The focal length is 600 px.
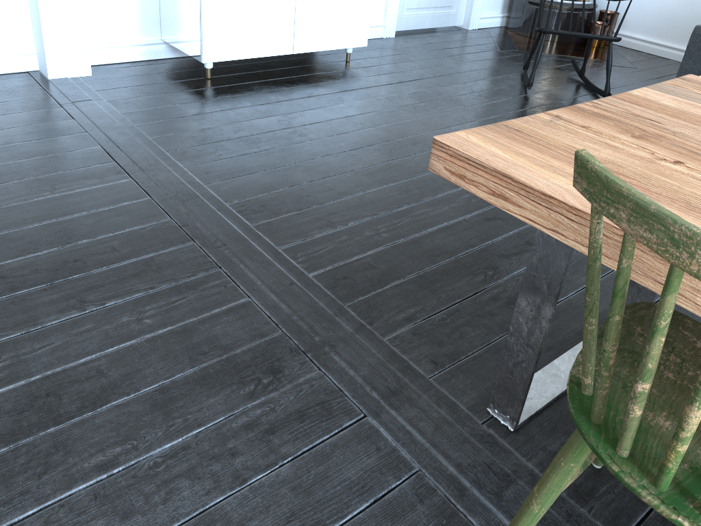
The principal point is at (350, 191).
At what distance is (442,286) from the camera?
1.88 m

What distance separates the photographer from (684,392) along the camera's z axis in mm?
931

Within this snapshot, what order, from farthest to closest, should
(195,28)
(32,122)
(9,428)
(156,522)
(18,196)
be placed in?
(195,28) > (32,122) > (18,196) > (9,428) > (156,522)

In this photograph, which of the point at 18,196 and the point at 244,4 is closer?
the point at 18,196

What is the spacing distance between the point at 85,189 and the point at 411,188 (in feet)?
4.10

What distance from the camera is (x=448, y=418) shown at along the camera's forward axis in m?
1.40

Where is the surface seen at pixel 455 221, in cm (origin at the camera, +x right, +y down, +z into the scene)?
(39, 11, 226)

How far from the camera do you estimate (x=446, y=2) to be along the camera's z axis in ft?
17.2

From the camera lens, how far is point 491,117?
3.36 meters

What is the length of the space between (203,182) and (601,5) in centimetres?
464

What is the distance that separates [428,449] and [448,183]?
54.5 inches

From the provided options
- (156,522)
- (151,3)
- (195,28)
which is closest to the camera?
(156,522)

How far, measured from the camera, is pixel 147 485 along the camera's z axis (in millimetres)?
1188

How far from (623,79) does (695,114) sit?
3.39 metres

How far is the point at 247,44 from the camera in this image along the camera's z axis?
11.3ft

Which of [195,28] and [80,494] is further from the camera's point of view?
[195,28]

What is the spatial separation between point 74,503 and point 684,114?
4.83ft

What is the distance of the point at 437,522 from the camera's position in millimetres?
1177

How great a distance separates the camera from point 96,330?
1.56m

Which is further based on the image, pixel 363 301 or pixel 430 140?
pixel 430 140

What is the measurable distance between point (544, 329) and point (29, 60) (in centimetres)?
310

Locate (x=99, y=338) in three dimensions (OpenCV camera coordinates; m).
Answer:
(-0.64, 0.37, 1.53)

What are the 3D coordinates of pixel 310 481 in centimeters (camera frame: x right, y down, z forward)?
(-8, 59, 123)
